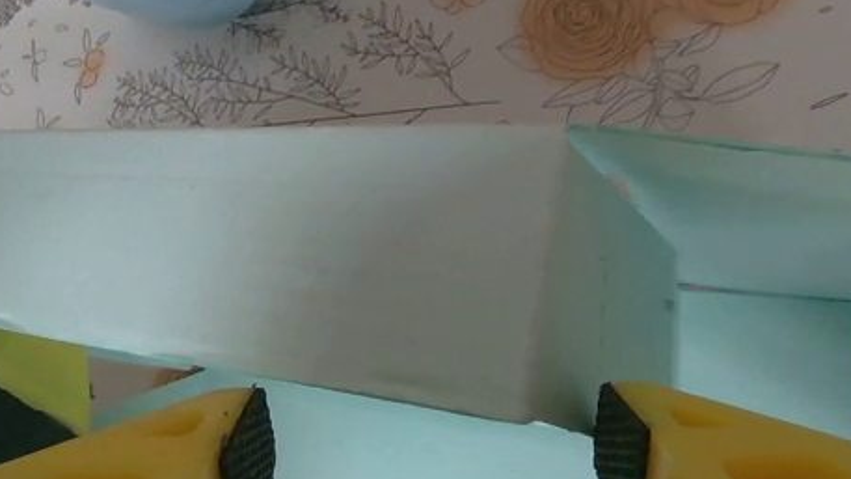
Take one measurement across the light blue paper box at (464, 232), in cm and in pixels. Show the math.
Real size ≈ 3.8 cm
Edge pixels: (438, 405), (480, 127)
Size in the image = √((480 - 438)² + (405 - 127)²) = 281 px
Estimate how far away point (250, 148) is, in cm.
12.0
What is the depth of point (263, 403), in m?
0.089
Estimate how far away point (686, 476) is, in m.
0.066
